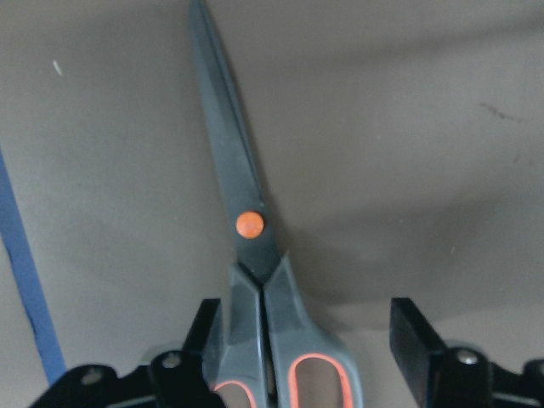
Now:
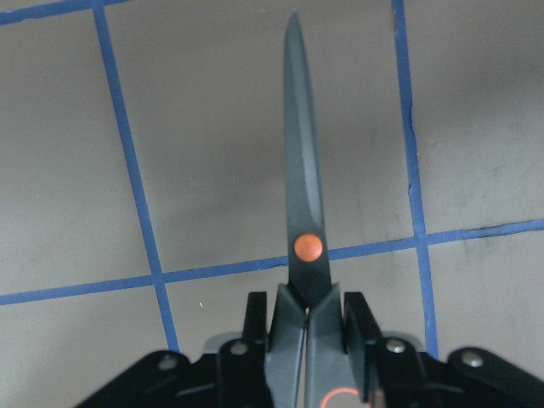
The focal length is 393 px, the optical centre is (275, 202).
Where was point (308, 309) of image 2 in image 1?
moved
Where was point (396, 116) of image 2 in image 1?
out of view
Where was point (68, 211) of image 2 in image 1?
out of view
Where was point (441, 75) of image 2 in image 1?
out of view
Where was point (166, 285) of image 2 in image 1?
out of view
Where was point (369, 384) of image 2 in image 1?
on the gripper
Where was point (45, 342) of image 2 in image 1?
out of view
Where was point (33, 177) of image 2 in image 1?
out of view
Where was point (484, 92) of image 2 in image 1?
out of view
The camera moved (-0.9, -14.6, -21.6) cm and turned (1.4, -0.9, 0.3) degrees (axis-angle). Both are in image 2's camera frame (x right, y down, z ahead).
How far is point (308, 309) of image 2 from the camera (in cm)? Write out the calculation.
Same point in image 1: it moved, so can't triangulate
Depth by eye ≈ 14.5 cm
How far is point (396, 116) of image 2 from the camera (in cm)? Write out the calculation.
Same point in image 1: out of view, so can't triangulate
Depth by eye ≈ 33.3 cm
